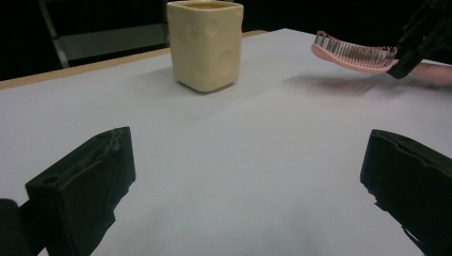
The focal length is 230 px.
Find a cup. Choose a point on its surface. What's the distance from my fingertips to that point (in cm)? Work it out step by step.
Where the fingertips would meet: pixel (245, 143), depth ≈ 11.4 cm
Cup: pixel (205, 20), depth ≈ 27.1 cm
Ahead = object depth - fingertip depth = 27.1 - 11.4 = 15.7 cm
Right of the fingertips ≈ -3.4 cm
Down from the fingertips ≈ -13.4 cm
Distance = sqrt(ahead^2 + right^2 + down^2) = sqrt(15.7^2 + (-3.4)^2 + (-13.4)^2) = 20.9 cm
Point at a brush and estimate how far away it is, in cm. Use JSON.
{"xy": [371, 60], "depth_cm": 32.5}
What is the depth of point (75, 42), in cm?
145.7
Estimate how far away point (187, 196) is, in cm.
18.6
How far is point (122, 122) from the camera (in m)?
0.27
